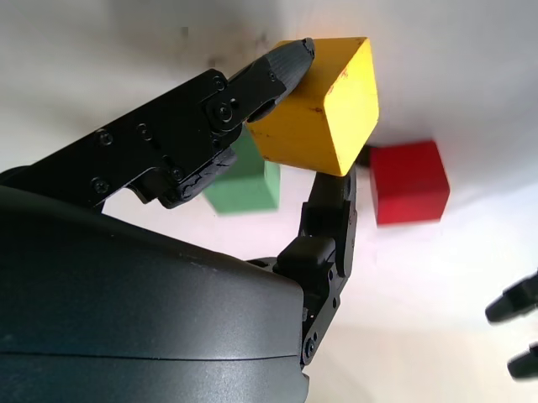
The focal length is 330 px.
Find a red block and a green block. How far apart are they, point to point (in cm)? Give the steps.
Red block: at (409, 182), depth ~ 23.2 cm
Green block: at (249, 186), depth ~ 22.2 cm
Difference across the image ~ 11.2 cm
Depth difference = 23.2 - 22.2 = 1.0 cm
Straight-line distance = sqrt(difference across the image**2 + depth difference**2) = sqrt(11.2**2 + 1.0**2) = 11.2 cm
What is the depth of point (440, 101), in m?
0.216
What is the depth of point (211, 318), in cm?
6.9
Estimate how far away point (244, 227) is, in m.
0.369
